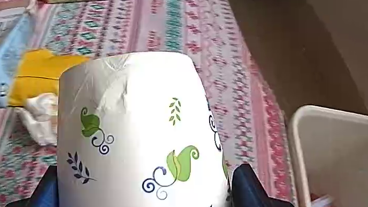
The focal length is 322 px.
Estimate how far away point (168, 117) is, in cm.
10.2
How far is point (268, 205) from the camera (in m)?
0.09
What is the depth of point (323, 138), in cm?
40.4
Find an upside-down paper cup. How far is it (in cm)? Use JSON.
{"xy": [146, 191], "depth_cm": 9.3}
